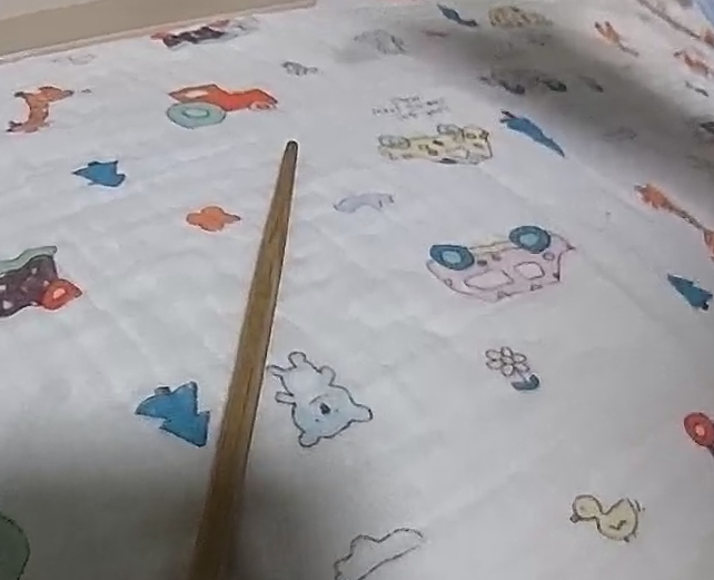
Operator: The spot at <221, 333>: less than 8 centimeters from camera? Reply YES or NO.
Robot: NO.
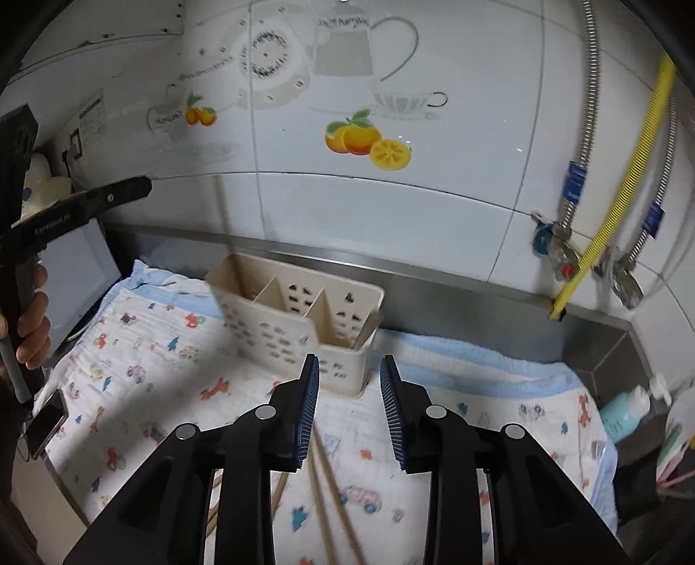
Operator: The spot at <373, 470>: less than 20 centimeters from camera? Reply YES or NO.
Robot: NO.
